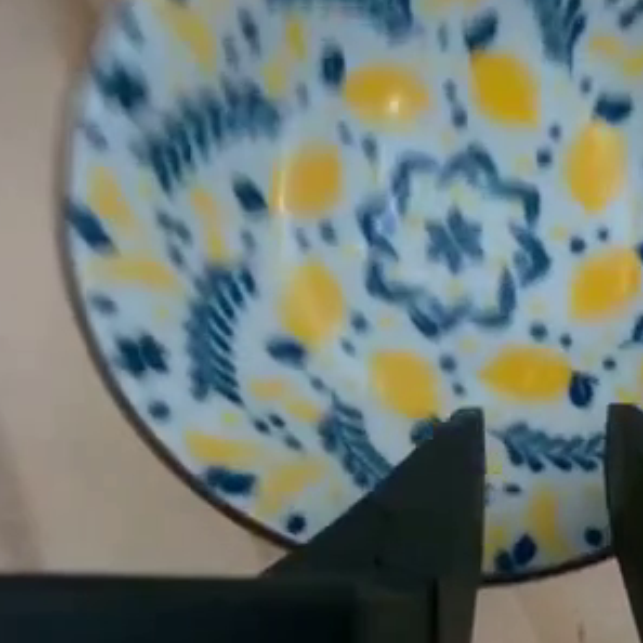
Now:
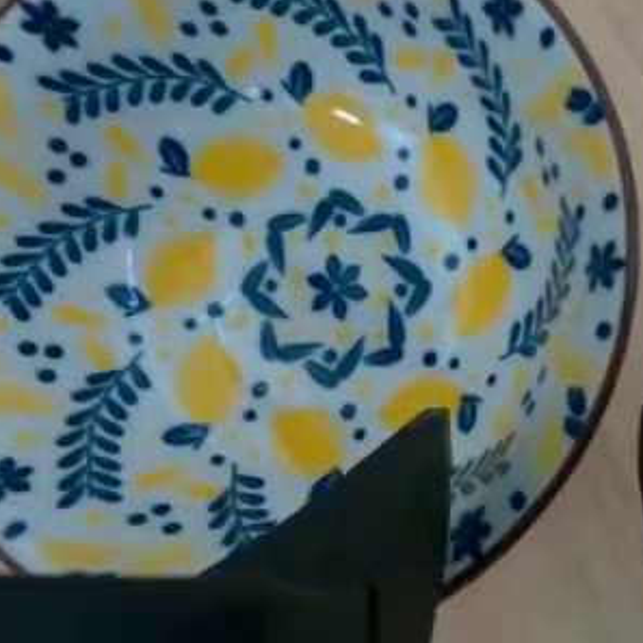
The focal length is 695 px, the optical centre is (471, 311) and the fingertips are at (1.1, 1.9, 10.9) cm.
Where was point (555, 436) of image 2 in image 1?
out of view
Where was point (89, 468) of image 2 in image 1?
[211, 363]
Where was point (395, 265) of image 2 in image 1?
[517, 234]
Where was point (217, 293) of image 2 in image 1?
[333, 216]
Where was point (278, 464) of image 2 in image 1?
[374, 401]
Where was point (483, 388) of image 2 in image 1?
[599, 370]
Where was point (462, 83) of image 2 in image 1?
out of view
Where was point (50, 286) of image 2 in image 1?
[192, 164]
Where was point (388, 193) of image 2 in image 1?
[528, 164]
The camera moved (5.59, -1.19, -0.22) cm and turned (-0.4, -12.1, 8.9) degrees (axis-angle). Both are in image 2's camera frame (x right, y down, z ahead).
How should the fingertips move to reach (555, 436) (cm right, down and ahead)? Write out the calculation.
Match in image 1: out of view, so can't triangulate
Depth by eye ≈ 10.3 cm
Right of the camera = (x − centre x) × depth / focal length = (555 − 471) × 10.3 / 695 = 1.2 cm
Down from the camera = (y − centre y) × depth / focal length = (436 − 311) × 10.3 / 695 = 1.9 cm
From the fingertips = (right, down, depth) − fingertips = (1.2, 1.9, 10.3) − (1.1, 1.9, 10.9) = (0.1, 0.0, -0.6) cm
Between the fingers? yes
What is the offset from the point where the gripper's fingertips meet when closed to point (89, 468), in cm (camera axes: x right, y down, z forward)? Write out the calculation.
Match in image 1: (211, 363)
Lens distortion: small
Corrected for the turn = (211, 363) rotated by (0.4, 12.1, -8.9) degrees = (378, 382)
Parallax in x = 378 − 89 = 289 px
Pixels from centre = 378 − 471 = -93 px
Depth = (focal length × move right − pixels from centre × move ahead) / parallax = (695 × 5.59 − (-93) × (-0.22)) / 289 = (3885.05 − 20.46) / 289 = 3864.59 / 289 = 13.4 cm
Right of the camera = (x − centre x) × depth / focal length = (89 − 471) × 13.4 / 695 = -7.4 cm
Down from the camera = (y − centre y) × depth / focal length = (468 − 311) × 13.4 / 695 = 3.0 cm
From the fingertips = (right, down, depth) − fingertips = (-7.4, 3.0, 13.4) − (1.1, 1.9, 10.9) = (-8.5, 1.1, 2.5) cm
Between the fingers? no
